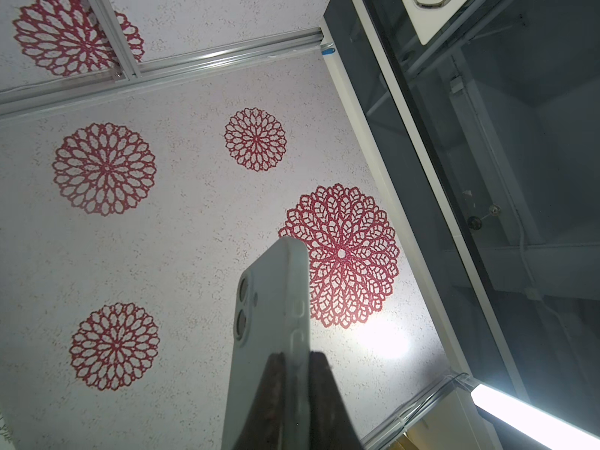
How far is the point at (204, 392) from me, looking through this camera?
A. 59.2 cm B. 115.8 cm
A
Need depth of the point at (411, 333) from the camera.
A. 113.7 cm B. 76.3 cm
B
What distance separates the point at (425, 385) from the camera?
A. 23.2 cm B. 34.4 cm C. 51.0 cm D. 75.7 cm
D
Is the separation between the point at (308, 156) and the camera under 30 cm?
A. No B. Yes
A
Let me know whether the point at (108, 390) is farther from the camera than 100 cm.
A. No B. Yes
A
